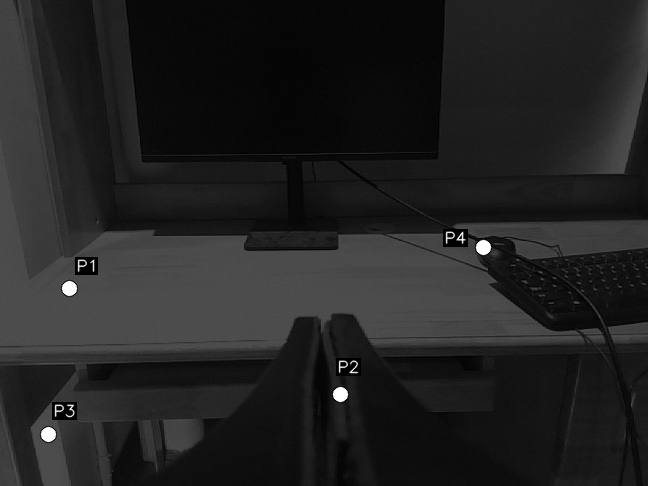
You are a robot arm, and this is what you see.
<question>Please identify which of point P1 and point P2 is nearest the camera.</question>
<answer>point P2</answer>
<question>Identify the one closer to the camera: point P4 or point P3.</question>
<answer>Point P4 is closer.</answer>
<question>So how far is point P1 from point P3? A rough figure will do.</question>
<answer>43 cm</answer>
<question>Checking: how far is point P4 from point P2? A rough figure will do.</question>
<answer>My estimate is 80 cm.</answer>
